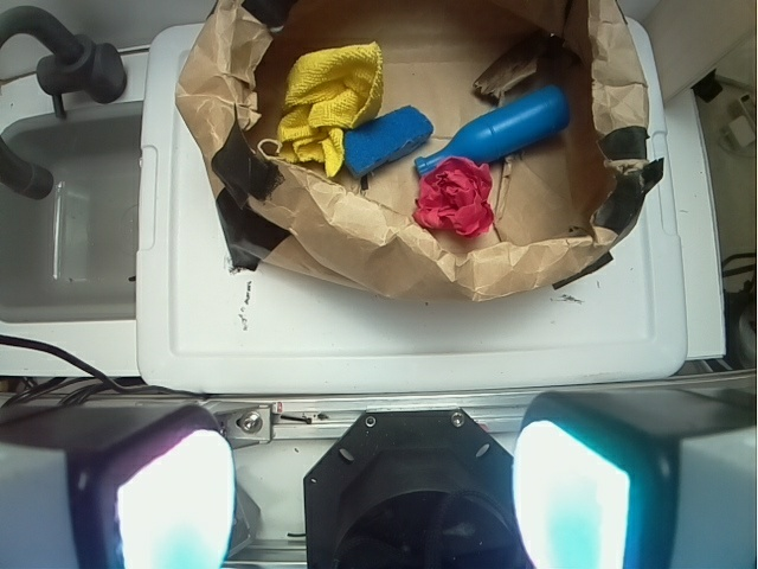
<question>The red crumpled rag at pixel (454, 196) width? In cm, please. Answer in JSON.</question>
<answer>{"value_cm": 4.8}</answer>
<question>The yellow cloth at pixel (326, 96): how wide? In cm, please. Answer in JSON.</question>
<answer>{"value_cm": 6.2}</answer>
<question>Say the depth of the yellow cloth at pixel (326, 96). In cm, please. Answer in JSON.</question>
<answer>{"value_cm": 25.2}</answer>
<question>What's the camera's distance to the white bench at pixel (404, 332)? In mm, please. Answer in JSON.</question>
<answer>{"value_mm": 275}</answer>
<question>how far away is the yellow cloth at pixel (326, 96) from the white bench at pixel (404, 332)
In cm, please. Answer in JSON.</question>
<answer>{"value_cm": 16.7}</answer>
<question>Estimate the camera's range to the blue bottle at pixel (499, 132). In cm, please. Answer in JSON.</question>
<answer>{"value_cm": 26.3}</answer>
